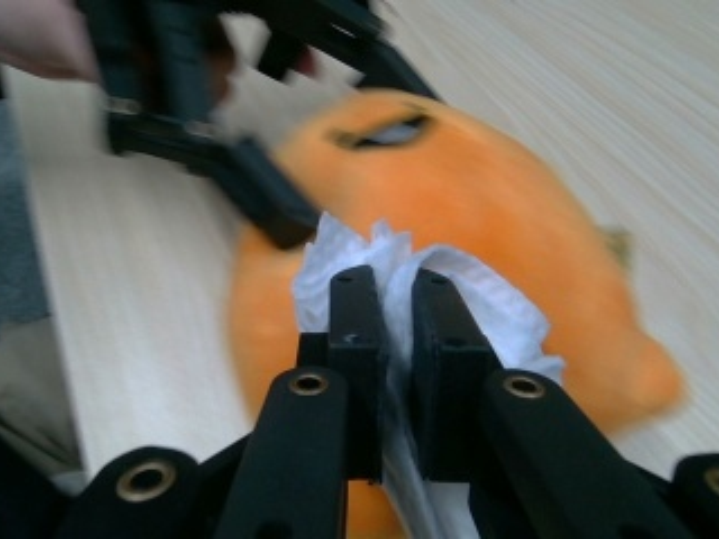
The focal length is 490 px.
Q: is the surface at <349, 227> more distant from the lens than the surface at <448, 102>
(Y/N)
A: N
Q: is the surface at <614, 176> more distant from the lens than the surface at <484, 304>
(Y/N)
A: Y
Q: is the surface at <423, 187> more distant from the lens than the surface at <234, 409>
(Y/N)
A: N
Q: What's the depth to the surface at <46, 106>? (Unit: centimetres) Leave out the unit.
A: 29.8
Q: I'd like to know the distance between the surface at <448, 102> and the surface at <614, 176>. (Unit: centimetres) Leave out the unit.
A: 10.1
